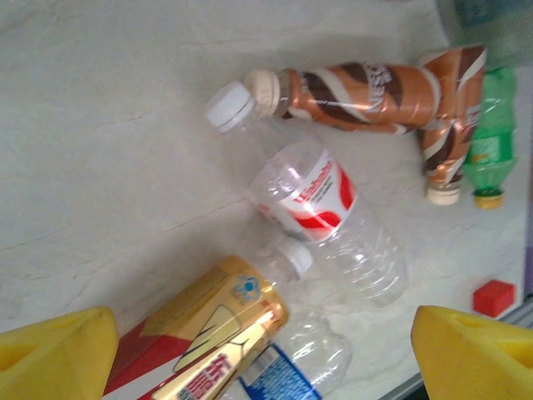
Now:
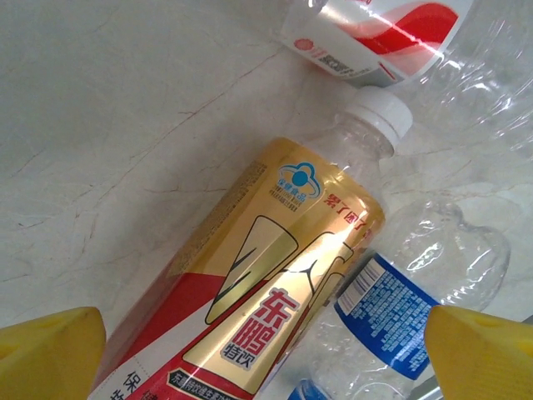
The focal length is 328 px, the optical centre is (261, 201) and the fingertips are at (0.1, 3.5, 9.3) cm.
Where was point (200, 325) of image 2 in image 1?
[168, 373]
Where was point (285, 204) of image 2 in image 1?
[237, 300]
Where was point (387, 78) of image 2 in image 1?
[303, 238]
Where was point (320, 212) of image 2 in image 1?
[257, 309]
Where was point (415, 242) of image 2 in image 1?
[298, 339]
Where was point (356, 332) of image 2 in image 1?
[254, 398]
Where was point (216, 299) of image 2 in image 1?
[183, 355]
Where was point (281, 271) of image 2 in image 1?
[227, 342]
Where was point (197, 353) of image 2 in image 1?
[161, 393]
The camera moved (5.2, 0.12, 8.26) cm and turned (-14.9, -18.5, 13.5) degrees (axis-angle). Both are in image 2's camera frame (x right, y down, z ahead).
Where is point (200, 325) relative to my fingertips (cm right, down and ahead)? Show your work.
Match in image 1: (168, 373)
Lens distortion: small
With the camera's turn undone = (168, 373) rotated by (14.9, 18.5, -13.5) degrees = (308, 276)
Disparity in x = 308 - 200 = 108 px
Pixels from centre = 308 - 261 = 47 px
Depth = (focal length × move right - pixels from centre × move ahead) / disparity = (328 × 5.2 - 47 × 8.26) / 108 = (1705.6 - 388.22) / 108 = 1317.38 / 108 = 12.2 cm
Right of the camera = (x - centre x) × depth / focal length = (200 - 261) × 12.2 / 328 = -2.3 cm
Down from the camera = (y - centre y) × depth / focal length = (325 - 201) × 12.2 / 328 = 4.6 cm
From the fingertips = (right, down, depth) - fingertips = (-2.3, 4.6, 12.2) - (0.1, 3.5, 9.3) = (-2.4, 1.1, 2.9) cm
Between the fingers? no
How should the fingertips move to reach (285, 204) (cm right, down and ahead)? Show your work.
Match in image 1: (237, 300)
Lens distortion: small
With the camera's turn undone = (237, 300) rotated by (14.9, 18.5, -13.5) degrees = (357, 204)
Disparity in x = 357 - 285 = 72 px
Pixels from centre = 357 - 261 = 96 px
Depth = (focal length × move right - pixels from centre × move ahead) / disparity = (328 × 5.2 - 96 × 8.26) / 72 = (1705.6 - 792.96) / 72 = 912.64 / 72 = 12.7 cm
Right of the camera = (x - centre x) × depth / focal length = (285 - 261) × 12.7 / 328 = 0.9 cm
Down from the camera = (y - centre y) × depth / focal length = (204 - 201) × 12.7 / 328 = 0.1 cm
From the fingertips = (right, down, depth) - fingertips = (0.9, 0.1, 12.7) - (0.1, 3.5, 9.3) = (0.8, -3.4, 3.4) cm
Between the fingers? no
